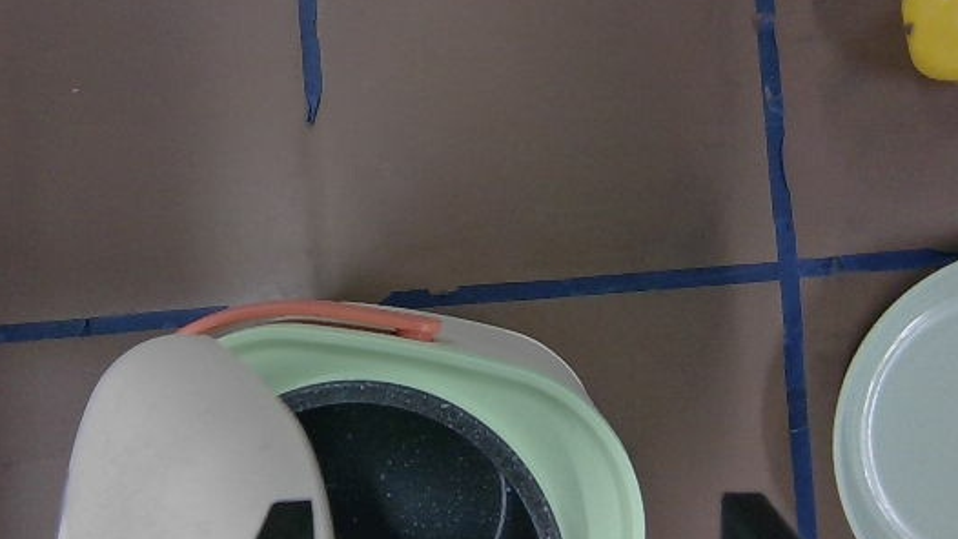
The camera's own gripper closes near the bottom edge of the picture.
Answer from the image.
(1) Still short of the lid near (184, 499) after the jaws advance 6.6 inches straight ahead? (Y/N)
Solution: N
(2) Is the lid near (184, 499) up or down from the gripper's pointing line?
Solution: down
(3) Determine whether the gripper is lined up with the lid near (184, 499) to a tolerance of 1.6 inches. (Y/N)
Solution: N
